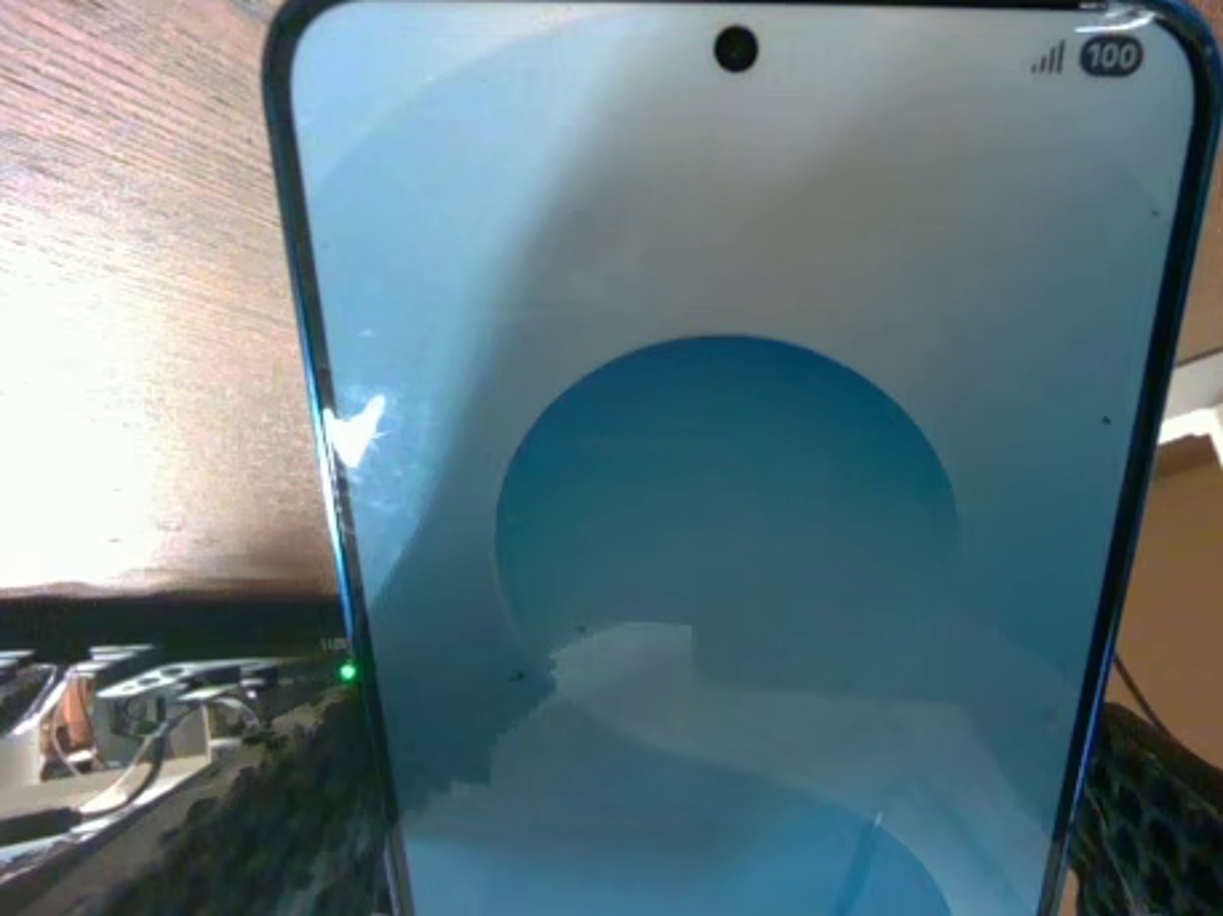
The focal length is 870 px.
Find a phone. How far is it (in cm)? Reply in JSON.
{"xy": [738, 233], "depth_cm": 6.4}
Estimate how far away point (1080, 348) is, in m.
0.067
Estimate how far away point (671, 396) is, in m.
0.070
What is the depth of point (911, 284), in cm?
6.5
